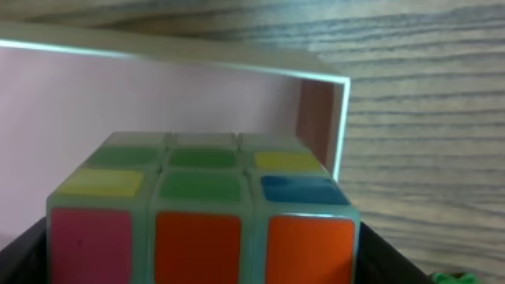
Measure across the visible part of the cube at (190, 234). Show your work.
Physical span: about 1.7 cm
Edges: (151, 233), (250, 237)
Span in the image = sqrt((250 - 151)^2 + (237 - 233)^2) = 99 px
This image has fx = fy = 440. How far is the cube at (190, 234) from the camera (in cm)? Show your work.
Distance = focal length * physical span / span in the image = 440 * 1.7 / 99 = 7.6 cm
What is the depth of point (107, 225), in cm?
7.7
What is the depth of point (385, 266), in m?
0.070
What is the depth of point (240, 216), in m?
0.077
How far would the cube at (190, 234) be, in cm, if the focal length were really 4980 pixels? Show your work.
Distance = focal length * physical span / span in the image = 4980 * 1.7 / 99 = 85.5 cm
